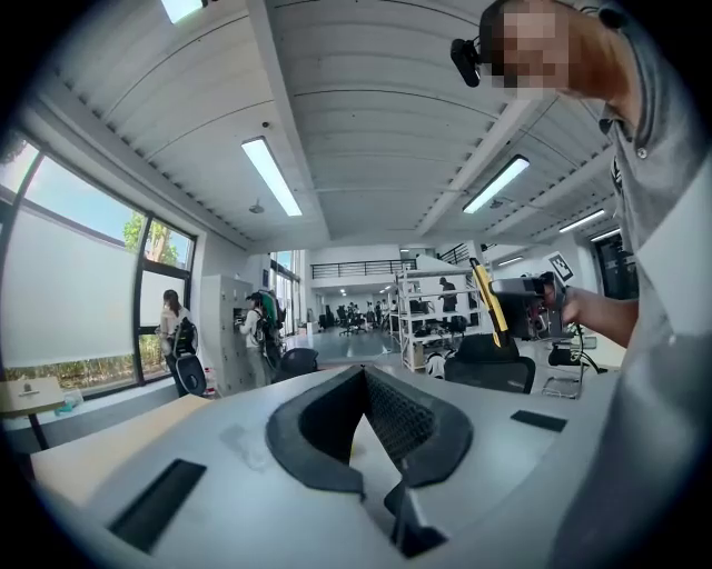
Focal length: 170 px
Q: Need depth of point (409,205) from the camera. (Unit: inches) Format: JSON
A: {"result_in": 105.5}
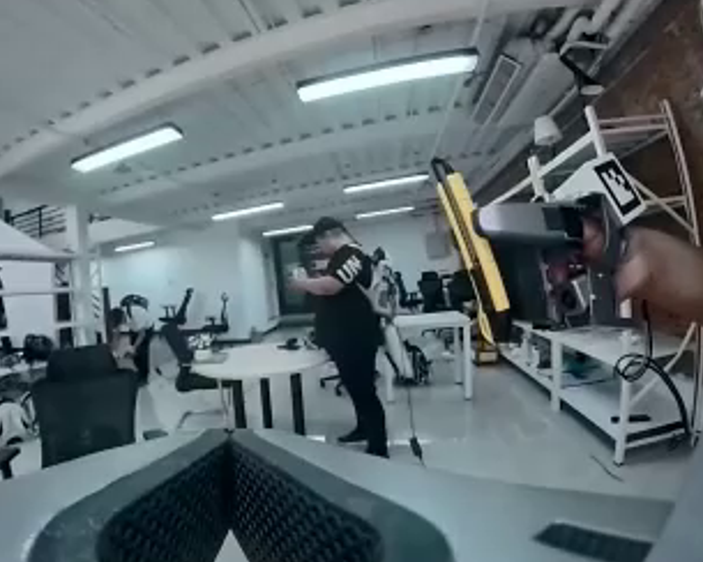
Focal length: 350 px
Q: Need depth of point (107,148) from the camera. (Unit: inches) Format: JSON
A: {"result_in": 93.0}
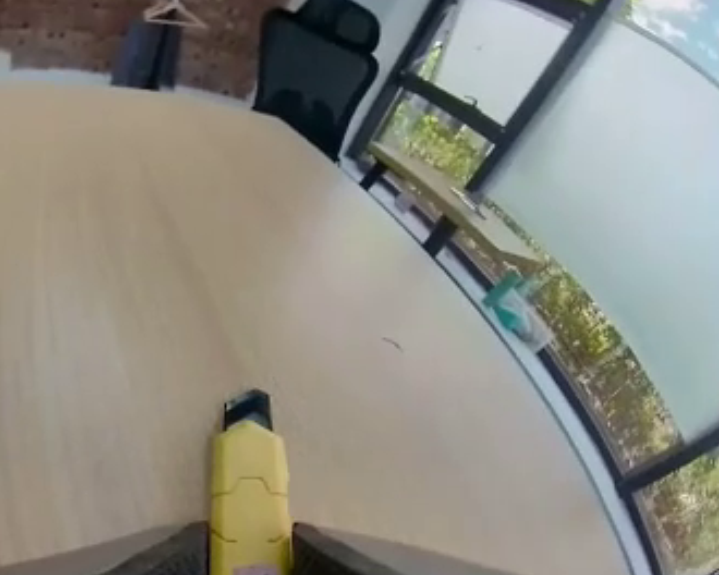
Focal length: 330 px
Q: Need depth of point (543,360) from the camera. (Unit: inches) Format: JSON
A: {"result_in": 75.4}
